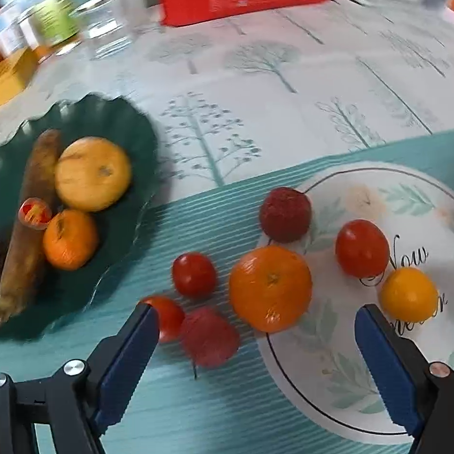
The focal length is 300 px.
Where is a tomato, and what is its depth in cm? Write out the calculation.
Location: (360, 244)
Edge pixels: (362, 219), (362, 278)
Size in pixels = 278 - 219 = 59 px
Real size ≈ 3.5 cm
Distance = focal length · real size / size in pixels = 300 · 3.5 / 59 = 17.8 cm
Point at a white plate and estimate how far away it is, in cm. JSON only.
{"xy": [315, 361], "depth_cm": 15.7}
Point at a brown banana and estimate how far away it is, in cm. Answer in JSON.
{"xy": [23, 265], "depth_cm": 14.8}
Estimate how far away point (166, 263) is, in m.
0.189
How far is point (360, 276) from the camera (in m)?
0.166
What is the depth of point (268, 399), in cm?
14.8
